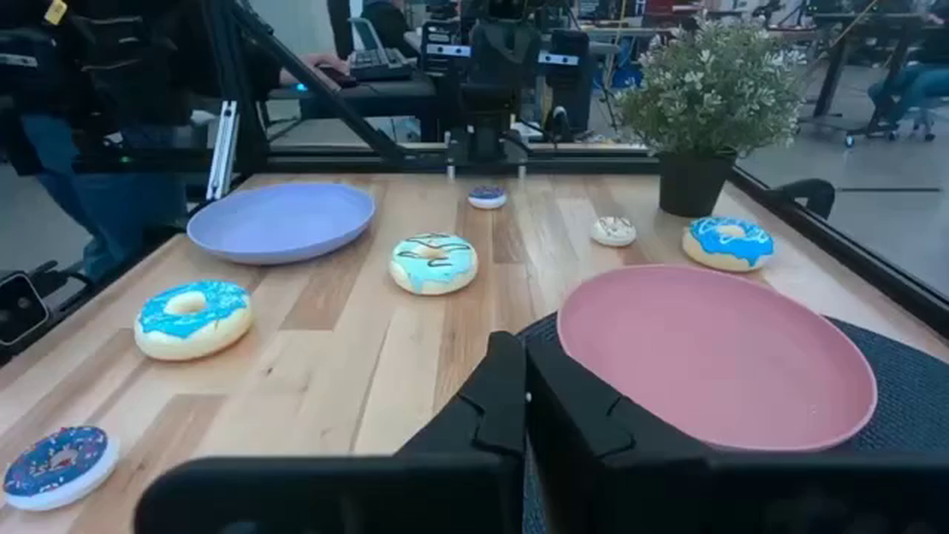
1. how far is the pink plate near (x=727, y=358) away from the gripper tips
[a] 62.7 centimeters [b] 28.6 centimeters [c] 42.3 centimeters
[b] 28.6 centimeters
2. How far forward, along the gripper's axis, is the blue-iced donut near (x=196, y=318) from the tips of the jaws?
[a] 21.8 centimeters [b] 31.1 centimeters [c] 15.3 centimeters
[a] 21.8 centimeters
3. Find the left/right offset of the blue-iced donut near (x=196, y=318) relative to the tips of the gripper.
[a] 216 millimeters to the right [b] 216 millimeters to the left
[b] 216 millimeters to the left
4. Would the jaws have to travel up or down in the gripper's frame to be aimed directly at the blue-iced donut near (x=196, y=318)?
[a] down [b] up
[a] down
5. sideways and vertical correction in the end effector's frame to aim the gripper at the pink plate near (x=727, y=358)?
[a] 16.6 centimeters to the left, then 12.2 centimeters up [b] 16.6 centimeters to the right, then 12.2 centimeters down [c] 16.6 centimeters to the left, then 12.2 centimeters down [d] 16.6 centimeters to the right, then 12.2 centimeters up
[b] 16.6 centimeters to the right, then 12.2 centimeters down
